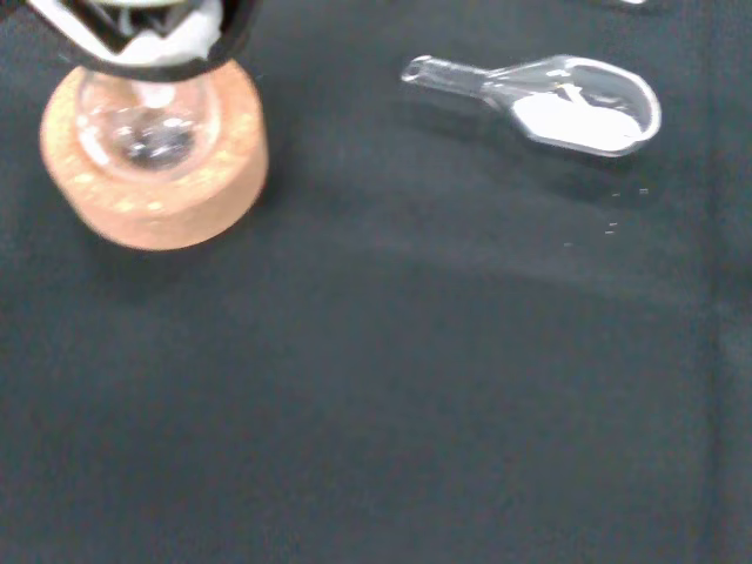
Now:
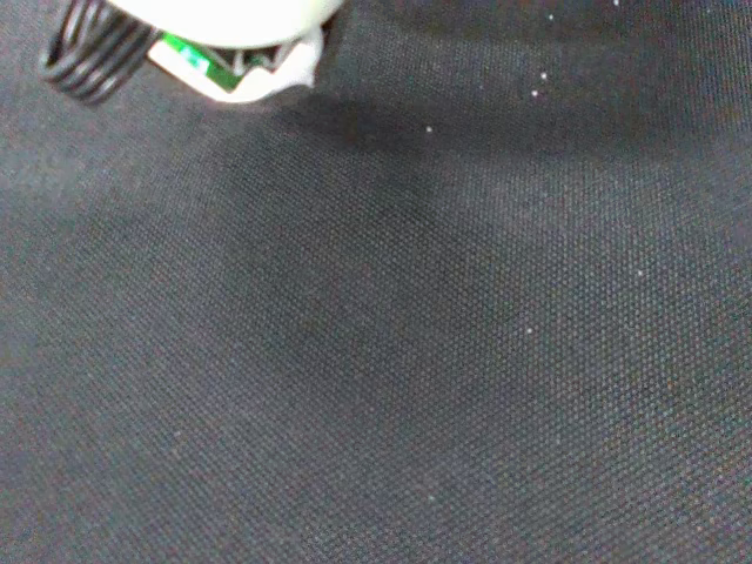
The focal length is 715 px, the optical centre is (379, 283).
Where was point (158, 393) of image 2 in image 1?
[468, 345]
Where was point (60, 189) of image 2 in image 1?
[405, 251]
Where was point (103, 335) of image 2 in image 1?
[441, 320]
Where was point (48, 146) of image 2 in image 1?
[394, 228]
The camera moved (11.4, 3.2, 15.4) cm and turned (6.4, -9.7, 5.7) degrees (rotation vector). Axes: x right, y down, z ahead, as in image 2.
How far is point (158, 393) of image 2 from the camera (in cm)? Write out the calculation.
Same point in image 1: (468, 345)
Lens distortion: small
With the camera's turn undone = (468, 345) rotated by (-6.4, 9.7, -5.7) degrees = (607, 415)
Parallax in x = 607 - 158 = 449 px
Pixels from centre = 607 - 379 = 228 px
Depth = (focal length * move right - pixels from centre * move ahead) / parallax = (715 * 11.4 - 228 * 15.4) / 449 = (8151 - 3511.2) / 449 = 4639.8 / 449 = 10.3 cm
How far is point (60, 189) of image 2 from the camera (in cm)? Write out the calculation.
Same point in image 1: (405, 251)
Lens distortion: small
With the camera's turn undone = (405, 251) rotated by (-6.4, 9.7, -5.7) degrees = (529, 323)
Parallax in x = 529 - 60 = 469 px
Pixels from centre = 529 - 379 = 150 px
Depth = (focal length * move right - pixels from centre * move ahead) / parallax = (715 * 11.4 - 150 * 15.4) / 469 = (8151 - 2310) / 469 = 5841 / 469 = 12.5 cm
